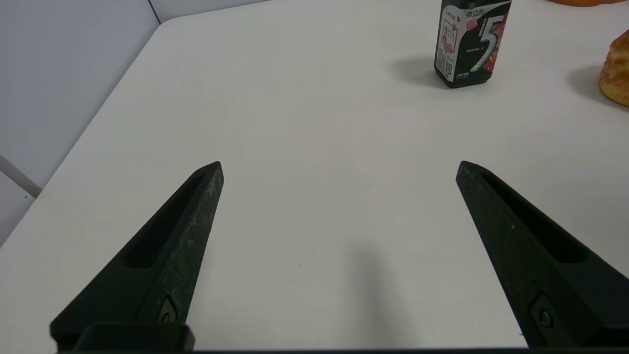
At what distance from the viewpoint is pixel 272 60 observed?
15.43 inches

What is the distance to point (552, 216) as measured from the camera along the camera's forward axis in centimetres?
18.9

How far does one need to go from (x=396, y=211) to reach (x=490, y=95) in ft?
0.507

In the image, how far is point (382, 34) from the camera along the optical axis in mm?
396

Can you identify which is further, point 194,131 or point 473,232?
point 194,131

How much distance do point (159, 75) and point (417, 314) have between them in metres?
0.408

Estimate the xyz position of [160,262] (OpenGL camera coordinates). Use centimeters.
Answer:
(-3.6, -2.0, -7.4)

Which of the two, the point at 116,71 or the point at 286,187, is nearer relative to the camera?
the point at 286,187

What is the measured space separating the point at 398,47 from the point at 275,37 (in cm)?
17.3

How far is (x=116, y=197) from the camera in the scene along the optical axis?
25.9cm

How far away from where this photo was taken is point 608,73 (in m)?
0.249

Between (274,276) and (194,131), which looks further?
(194,131)

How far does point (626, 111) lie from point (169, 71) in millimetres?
466

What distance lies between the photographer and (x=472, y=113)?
0.265 metres

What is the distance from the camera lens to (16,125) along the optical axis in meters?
0.267

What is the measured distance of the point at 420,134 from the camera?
25.7cm

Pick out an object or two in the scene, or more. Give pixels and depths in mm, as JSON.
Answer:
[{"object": "gum box", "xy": [469, 42], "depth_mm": 260}]

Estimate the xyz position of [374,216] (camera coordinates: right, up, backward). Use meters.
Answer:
(0.039, -0.026, -0.208)
